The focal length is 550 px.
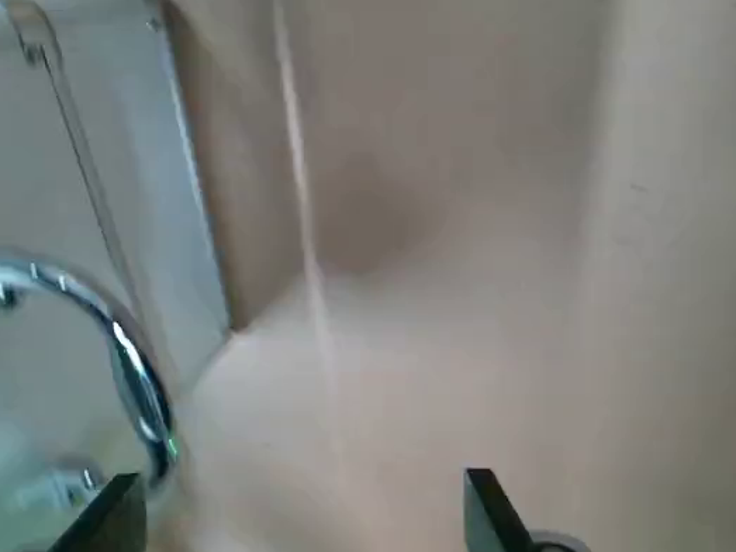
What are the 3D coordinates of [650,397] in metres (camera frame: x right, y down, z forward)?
(0.163, 0.071, 0.322)

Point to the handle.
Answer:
(120, 345)

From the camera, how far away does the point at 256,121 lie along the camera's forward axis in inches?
12.70

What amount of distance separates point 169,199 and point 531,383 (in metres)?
0.251

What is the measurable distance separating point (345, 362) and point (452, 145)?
0.582 feet

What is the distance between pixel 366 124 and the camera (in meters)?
0.300

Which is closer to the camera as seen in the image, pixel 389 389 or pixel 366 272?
pixel 366 272

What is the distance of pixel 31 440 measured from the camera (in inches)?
10.00

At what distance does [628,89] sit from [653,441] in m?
0.210

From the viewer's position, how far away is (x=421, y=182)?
0.306 metres

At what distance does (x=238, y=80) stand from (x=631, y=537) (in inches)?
15.51

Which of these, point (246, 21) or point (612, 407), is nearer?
point (246, 21)

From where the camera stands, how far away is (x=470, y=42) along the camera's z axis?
0.262m

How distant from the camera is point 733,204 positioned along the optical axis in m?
0.259

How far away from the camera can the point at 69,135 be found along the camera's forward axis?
0.251 m

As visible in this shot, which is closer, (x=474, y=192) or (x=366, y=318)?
(x=474, y=192)

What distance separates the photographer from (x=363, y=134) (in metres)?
0.303

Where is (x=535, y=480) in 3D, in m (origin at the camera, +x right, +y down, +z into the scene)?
(0.116, 0.143, 0.383)
